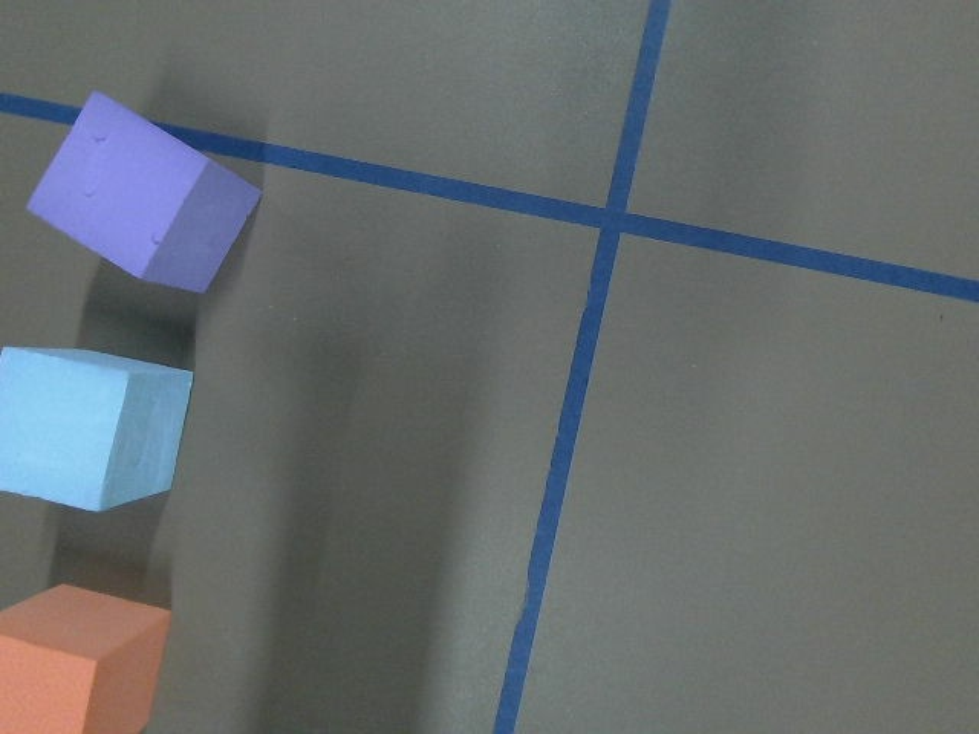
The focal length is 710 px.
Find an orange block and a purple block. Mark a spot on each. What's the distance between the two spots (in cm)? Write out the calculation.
Orange block: at (80, 650), depth ~ 30.5 cm
Purple block: at (144, 199), depth ~ 30.3 cm
Difference across the image ~ 19.7 cm
Depth difference = 30.5 - 30.3 = 0.2 cm
Total distance = sqrt(difference across the image**2 + depth difference**2) = sqrt(19.7**2 + 0.2**2) = 19.7 cm
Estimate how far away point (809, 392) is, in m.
0.345
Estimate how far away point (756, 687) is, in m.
0.345
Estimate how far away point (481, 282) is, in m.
0.354
